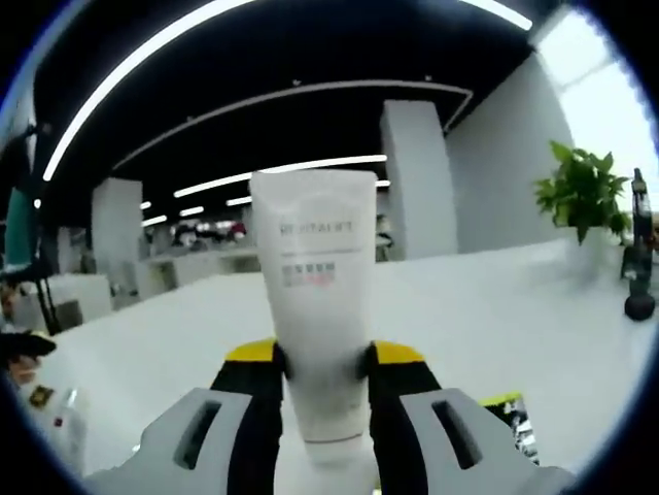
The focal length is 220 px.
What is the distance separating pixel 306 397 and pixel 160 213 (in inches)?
215.37

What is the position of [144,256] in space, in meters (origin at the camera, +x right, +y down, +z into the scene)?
(-3.717, 0.186, 3.272)

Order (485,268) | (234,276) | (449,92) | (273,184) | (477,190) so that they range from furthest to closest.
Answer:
(477,190) → (449,92) → (234,276) → (485,268) → (273,184)

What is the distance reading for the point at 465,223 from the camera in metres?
3.055

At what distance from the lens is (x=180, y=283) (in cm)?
250.7

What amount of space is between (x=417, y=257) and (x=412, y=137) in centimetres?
149.0

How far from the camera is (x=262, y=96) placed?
211.6cm

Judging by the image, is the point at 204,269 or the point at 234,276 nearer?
the point at 234,276

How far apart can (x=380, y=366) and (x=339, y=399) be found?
3.4 cm

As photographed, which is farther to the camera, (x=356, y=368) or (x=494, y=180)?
(x=494, y=180)

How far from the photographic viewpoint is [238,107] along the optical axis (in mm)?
2293

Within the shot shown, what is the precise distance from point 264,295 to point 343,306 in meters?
0.551

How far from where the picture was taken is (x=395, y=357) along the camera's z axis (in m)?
0.091

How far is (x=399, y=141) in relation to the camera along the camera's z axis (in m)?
2.370

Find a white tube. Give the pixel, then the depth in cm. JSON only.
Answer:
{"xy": [314, 300], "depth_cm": 9.0}

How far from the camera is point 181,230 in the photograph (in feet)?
13.010

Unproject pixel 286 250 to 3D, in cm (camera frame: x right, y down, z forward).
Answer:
(-1.6, 0.1, 8.6)

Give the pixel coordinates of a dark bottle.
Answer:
(638, 258)

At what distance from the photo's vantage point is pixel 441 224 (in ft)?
7.854
